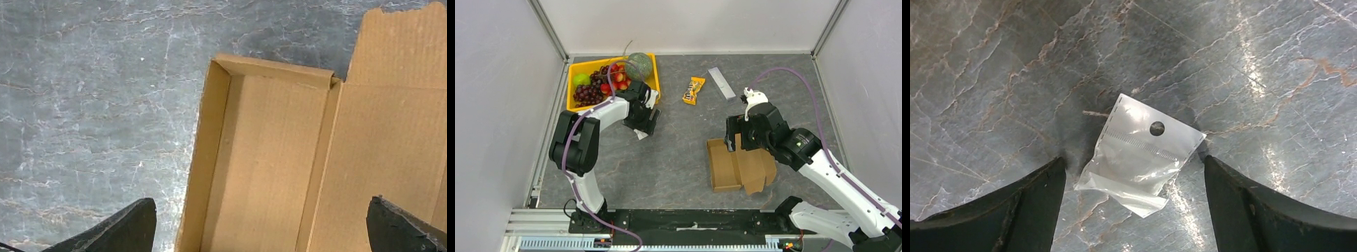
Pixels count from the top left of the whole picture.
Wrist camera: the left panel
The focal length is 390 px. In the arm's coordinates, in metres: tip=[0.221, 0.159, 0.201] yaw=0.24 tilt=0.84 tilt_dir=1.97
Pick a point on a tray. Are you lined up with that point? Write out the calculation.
Tray: at (259, 185)
Spot straight below the gripper: (300, 170)
Offset right in the picture ≈ -0.036 m
Offset up in the picture ≈ -0.013 m
Picture right, in the arm's axes = (cos(yaw), sin(yaw)) = (cos(0.24), sin(0.24)) = (0.971, 0.238)
Picture up, in the arm's axes = (-sin(yaw), cos(yaw)) = (-0.238, 0.971)
Move = offset right × picture right + offset up × picture up = -0.036 × (0.971, 0.238) + (-0.013) × (-0.238, 0.971) = (-0.032, -0.021) m
Target = tip + move = (0.221, 0.159) + (-0.032, -0.021) = (0.189, 0.138) m
Length of the move = √((-0.032)² + (-0.021)²) = 0.038 m
Lined up (within 0.02 m)? 0.038 ≥ 0.02, so no
